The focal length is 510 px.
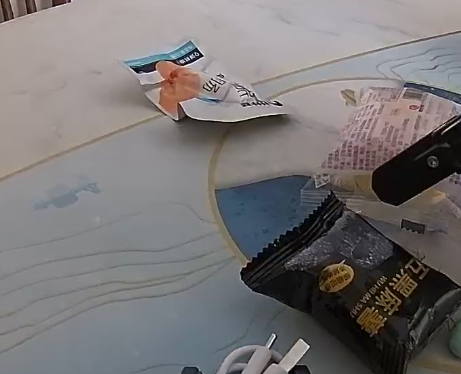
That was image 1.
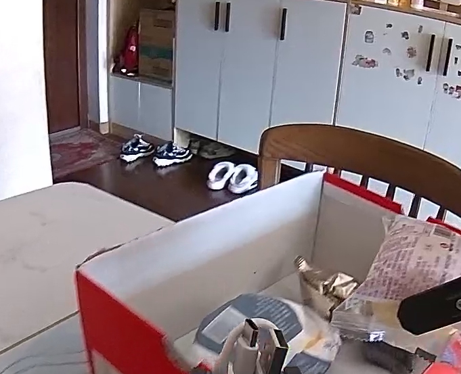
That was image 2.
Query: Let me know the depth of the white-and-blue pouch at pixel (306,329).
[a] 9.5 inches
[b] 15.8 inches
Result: [b] 15.8 inches
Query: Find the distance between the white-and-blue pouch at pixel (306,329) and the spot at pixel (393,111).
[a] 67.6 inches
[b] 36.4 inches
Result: [a] 67.6 inches
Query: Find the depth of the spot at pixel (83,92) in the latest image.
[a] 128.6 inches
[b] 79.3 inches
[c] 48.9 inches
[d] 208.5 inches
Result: [a] 128.6 inches
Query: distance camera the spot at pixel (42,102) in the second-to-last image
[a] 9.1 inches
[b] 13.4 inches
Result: [b] 13.4 inches
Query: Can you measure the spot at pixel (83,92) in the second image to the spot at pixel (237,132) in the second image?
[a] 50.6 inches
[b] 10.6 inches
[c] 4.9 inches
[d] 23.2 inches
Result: [a] 50.6 inches
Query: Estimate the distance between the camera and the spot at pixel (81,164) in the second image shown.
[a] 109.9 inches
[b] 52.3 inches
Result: [a] 109.9 inches
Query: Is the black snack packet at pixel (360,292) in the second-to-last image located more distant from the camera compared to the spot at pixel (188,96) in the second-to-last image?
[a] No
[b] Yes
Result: [a] No
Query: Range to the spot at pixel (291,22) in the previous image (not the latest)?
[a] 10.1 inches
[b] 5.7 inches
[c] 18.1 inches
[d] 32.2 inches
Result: [c] 18.1 inches
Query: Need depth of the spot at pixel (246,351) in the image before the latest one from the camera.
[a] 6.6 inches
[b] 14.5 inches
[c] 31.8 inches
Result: [a] 6.6 inches
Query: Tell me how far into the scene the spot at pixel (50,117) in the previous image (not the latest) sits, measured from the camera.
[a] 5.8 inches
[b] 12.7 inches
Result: [b] 12.7 inches
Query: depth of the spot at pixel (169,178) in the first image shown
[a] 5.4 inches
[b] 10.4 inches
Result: [b] 10.4 inches
